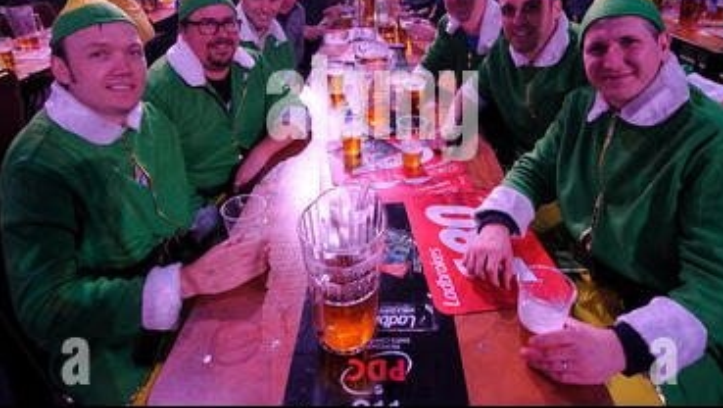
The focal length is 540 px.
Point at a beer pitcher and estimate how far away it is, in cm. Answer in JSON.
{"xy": [343, 265], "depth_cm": 85.9}
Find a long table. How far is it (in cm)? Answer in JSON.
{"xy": [273, 314], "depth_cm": 91.4}
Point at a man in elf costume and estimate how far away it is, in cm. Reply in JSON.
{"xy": [641, 212], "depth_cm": 107.2}
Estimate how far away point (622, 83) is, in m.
1.074
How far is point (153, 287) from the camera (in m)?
0.920
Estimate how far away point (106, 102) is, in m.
1.094
